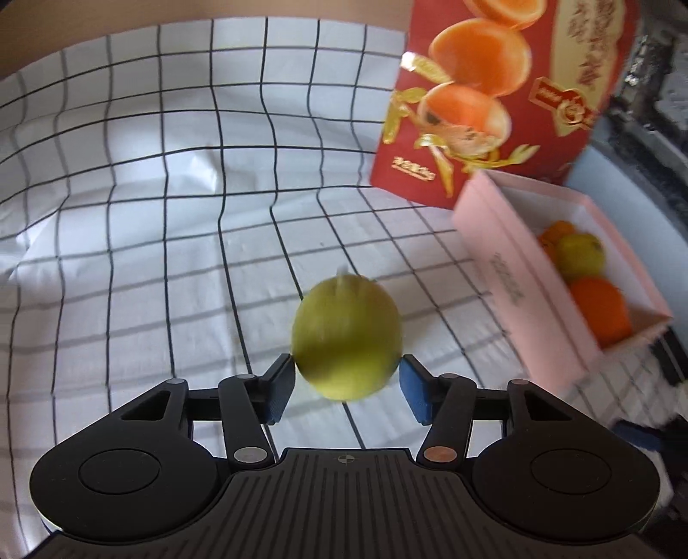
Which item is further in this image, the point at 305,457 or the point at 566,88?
the point at 566,88

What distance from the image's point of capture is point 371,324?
131 millimetres

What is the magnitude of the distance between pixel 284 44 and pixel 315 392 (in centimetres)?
28.4

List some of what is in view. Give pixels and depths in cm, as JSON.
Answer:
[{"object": "cloth", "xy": [128, 214], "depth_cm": 19.9}, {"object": "pink box", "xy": [508, 275], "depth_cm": 23.9}, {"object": "green fruit", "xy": [346, 338], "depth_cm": 12.8}]

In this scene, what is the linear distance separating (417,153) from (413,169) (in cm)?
1.9

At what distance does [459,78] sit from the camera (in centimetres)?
22.4

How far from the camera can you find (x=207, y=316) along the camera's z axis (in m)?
0.201

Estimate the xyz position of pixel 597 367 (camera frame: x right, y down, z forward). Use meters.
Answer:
(0.167, 0.055, 0.159)

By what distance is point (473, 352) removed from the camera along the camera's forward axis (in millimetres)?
221

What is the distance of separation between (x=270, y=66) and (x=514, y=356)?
324 mm

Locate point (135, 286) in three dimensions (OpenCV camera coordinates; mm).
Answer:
(-155, 1, 203)

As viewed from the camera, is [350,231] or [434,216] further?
[434,216]

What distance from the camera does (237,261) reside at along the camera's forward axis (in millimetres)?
235

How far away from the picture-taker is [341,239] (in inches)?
10.63

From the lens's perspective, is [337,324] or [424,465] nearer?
[424,465]

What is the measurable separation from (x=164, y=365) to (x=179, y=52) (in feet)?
0.826

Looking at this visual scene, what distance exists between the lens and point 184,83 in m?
0.219

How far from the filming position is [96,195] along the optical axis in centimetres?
19.0
